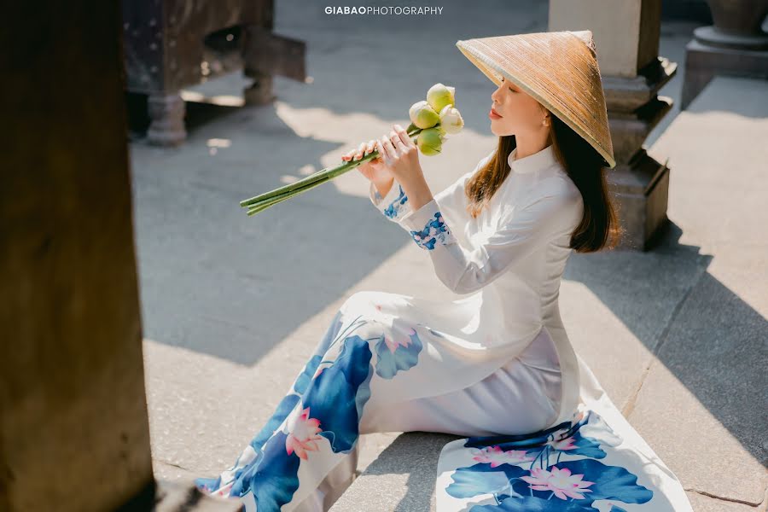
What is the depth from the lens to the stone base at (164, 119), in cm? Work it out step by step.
Edges: (166, 93), (166, 146)
Actual span across the view: about 32.6 cm
Span in the image = 146 - 93 = 53 px
Focal length: about 940 px
Depth = focal length * actual span / span in the image = 940 * 32.6 / 53 = 578.2 cm
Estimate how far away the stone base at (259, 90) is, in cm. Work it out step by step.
Edges: (259, 73), (259, 106)
Actual span across the view: about 23.3 cm
Span in the image = 106 - 73 = 33 px
Depth = focal length * actual span / span in the image = 940 * 23.3 / 33 = 663.7 cm
